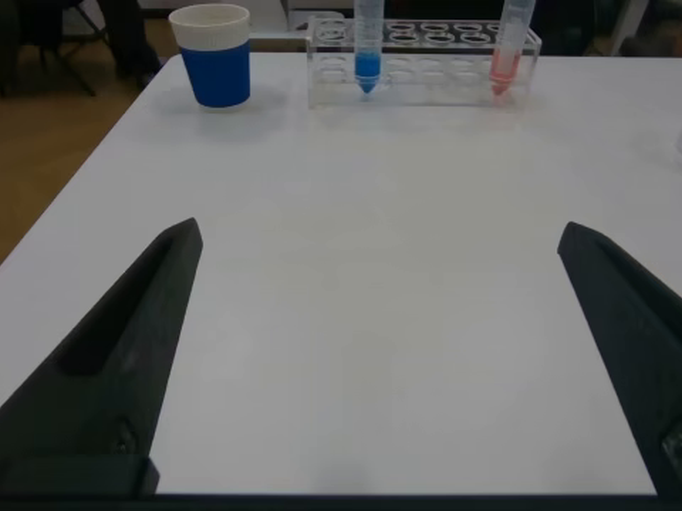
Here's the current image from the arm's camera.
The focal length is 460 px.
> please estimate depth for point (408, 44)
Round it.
Approx. 49 centimetres
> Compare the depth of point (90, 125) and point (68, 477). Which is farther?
Point (90, 125)
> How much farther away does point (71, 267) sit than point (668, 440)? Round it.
Approx. 23 centimetres
